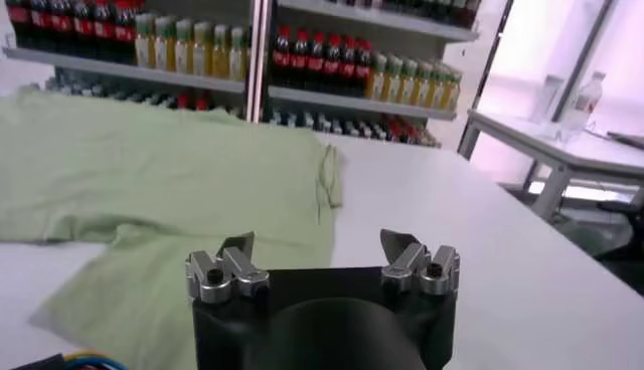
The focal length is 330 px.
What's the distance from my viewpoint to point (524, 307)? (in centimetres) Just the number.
31.4

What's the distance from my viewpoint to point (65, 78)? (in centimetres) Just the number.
157.7

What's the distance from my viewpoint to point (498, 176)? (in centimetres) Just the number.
253.8

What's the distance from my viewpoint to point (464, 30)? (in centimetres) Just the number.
144.3

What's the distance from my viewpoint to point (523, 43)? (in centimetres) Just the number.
210.0

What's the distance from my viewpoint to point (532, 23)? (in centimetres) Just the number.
205.0

